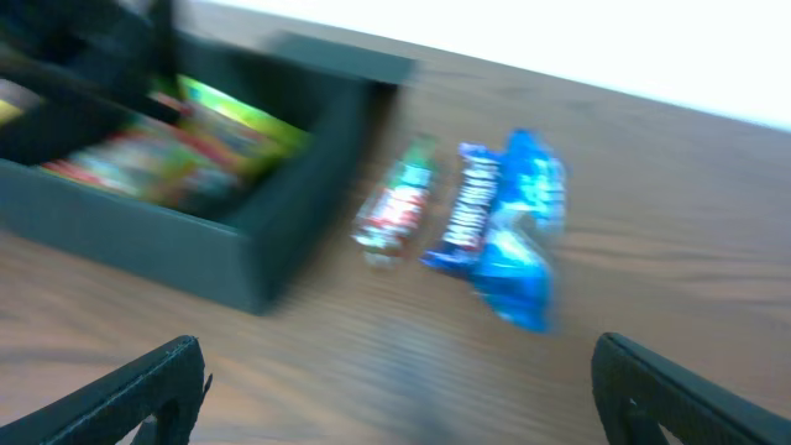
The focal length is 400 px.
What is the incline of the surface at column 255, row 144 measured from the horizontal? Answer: 13°
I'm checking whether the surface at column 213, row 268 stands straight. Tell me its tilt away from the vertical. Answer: 2°
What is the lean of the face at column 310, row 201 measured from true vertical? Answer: 4°
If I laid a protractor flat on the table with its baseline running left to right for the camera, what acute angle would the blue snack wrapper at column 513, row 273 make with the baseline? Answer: 70°
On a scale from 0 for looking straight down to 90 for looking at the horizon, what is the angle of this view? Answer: 44°
